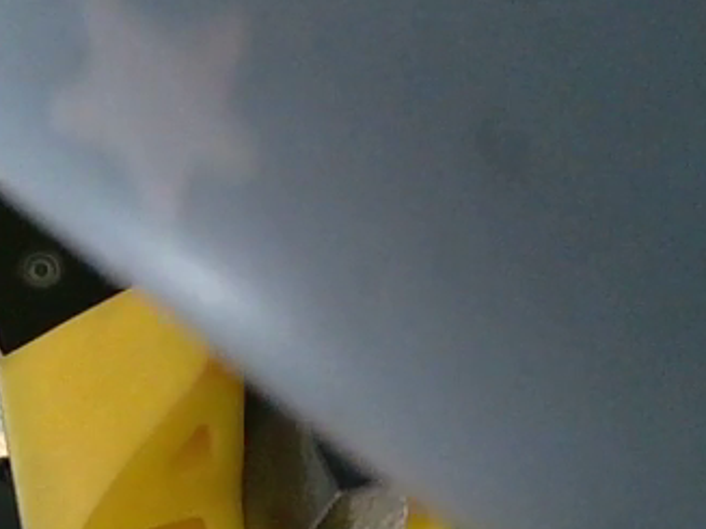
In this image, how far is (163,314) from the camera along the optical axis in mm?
97

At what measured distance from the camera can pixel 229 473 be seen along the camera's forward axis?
0.097m

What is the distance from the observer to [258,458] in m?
0.097

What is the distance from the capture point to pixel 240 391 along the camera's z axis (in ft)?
0.309

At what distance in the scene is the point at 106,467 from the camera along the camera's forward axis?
0.092m

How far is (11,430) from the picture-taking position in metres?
0.102

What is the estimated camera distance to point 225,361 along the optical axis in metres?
0.091

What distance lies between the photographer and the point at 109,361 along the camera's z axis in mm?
98

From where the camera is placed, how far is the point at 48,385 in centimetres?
10.1
